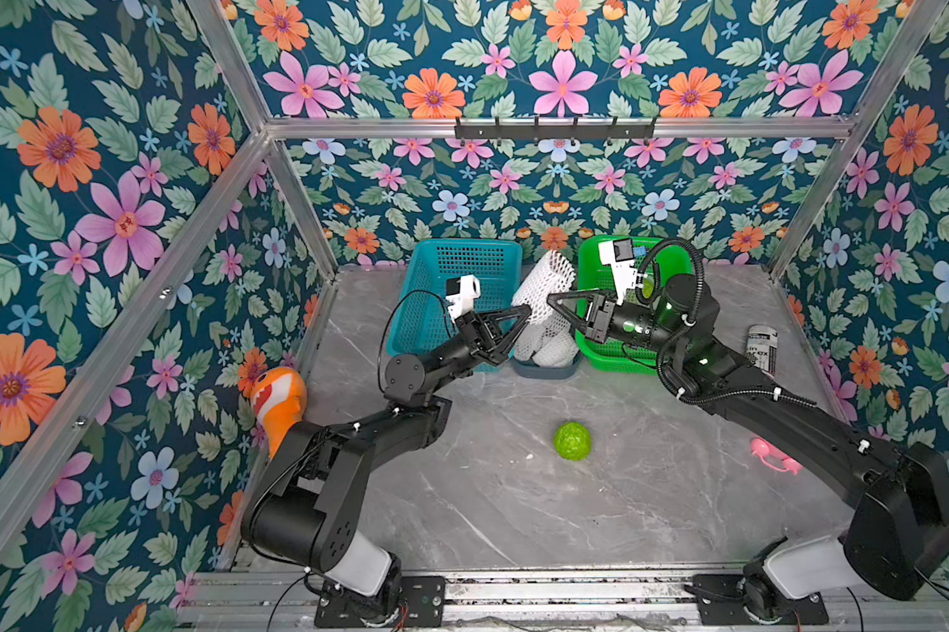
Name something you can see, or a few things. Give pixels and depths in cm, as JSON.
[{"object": "green custard apple at edge", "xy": [573, 441], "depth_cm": 87.0}, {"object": "black hook rail", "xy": [642, 130], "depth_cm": 93.6}, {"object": "striped drink can", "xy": [763, 339], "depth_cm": 104.1}, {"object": "grey bin of nets", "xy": [527, 370], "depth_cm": 102.3}]
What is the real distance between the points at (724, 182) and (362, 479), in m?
0.978
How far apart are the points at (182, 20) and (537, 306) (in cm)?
73.8
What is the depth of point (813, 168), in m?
1.039
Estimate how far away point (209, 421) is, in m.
0.826
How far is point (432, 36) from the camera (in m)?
0.827
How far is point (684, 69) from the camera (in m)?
0.873
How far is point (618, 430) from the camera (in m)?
0.943
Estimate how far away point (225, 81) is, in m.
0.853
